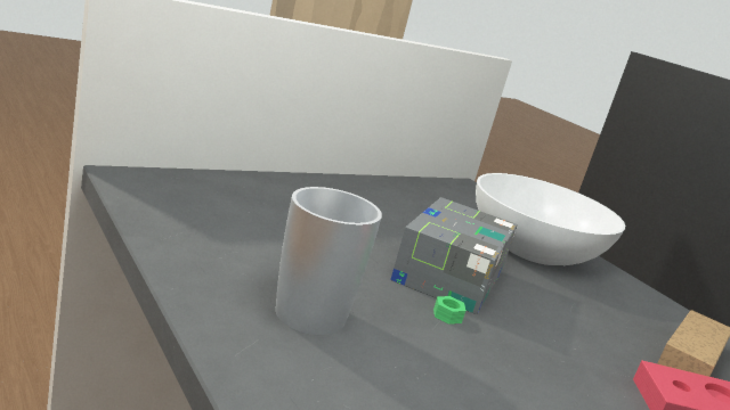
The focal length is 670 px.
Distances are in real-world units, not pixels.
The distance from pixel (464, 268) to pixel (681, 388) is 21 cm.
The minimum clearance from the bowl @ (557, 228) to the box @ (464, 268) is 2 cm.
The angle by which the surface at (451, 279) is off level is 90°.
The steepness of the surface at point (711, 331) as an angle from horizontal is 0°.
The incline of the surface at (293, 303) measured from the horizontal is 84°.
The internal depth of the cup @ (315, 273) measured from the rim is 10 cm.
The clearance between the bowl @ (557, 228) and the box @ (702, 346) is 11 cm.
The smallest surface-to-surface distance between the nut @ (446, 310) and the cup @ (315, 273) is 9 cm.
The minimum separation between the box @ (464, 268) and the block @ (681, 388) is 15 cm.
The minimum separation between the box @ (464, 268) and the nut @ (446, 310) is 1 cm.
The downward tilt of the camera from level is 20°.
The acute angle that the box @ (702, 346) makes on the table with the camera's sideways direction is 53°.
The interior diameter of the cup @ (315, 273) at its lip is 7 cm.
